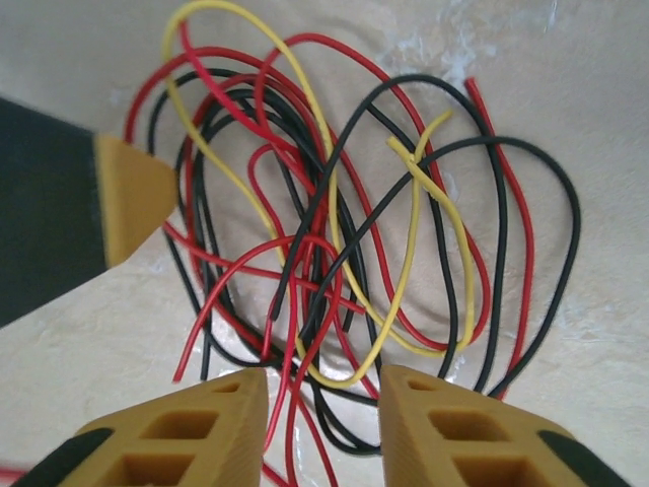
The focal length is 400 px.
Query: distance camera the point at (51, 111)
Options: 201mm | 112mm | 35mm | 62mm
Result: 201mm
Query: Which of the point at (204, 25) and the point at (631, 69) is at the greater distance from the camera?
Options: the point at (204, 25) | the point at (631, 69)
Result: the point at (204, 25)
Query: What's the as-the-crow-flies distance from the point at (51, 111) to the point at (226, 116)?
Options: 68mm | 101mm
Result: 101mm
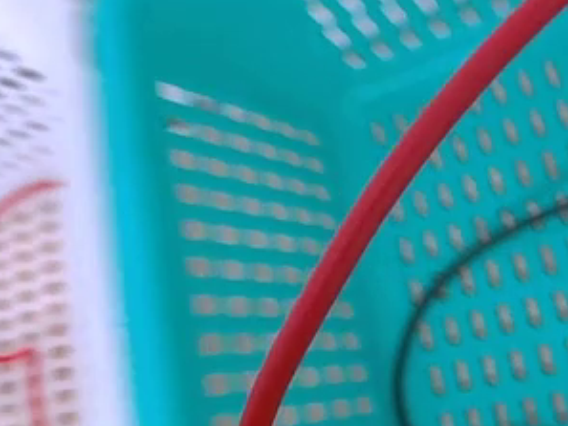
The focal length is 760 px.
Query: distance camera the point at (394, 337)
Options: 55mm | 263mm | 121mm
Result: 263mm
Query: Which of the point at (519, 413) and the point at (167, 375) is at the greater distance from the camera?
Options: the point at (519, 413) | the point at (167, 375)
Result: the point at (519, 413)
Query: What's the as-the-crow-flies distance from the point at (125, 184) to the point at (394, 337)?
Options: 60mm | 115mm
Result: 115mm
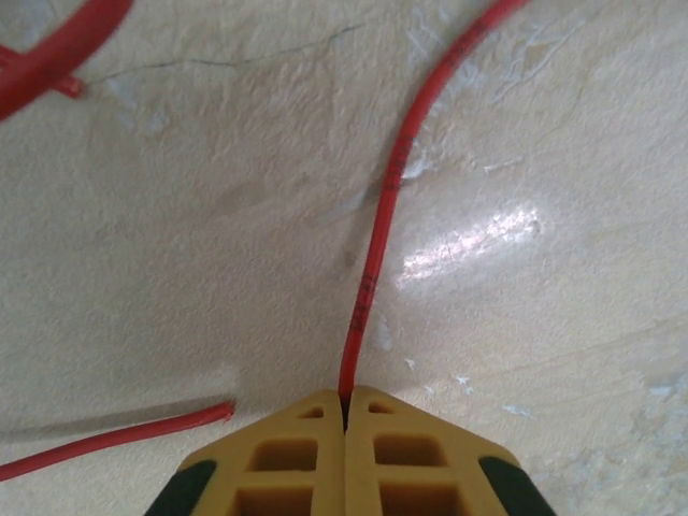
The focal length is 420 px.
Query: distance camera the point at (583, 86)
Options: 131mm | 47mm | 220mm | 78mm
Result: 78mm
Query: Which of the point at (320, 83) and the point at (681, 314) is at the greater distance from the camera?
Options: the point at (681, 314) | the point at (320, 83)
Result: the point at (681, 314)
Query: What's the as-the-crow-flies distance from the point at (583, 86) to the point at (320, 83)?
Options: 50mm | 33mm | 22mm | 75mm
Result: 50mm
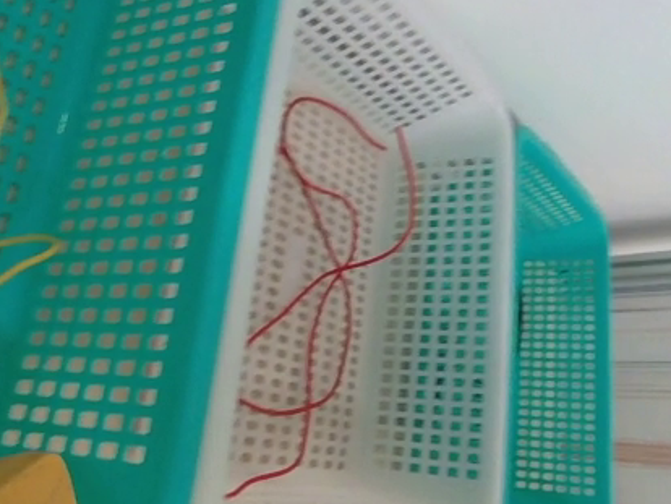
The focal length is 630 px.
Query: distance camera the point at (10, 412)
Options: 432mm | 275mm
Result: 275mm
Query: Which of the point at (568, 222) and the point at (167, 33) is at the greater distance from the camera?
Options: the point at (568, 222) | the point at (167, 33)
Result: the point at (568, 222)
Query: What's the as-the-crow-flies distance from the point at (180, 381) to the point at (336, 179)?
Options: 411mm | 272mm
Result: 272mm
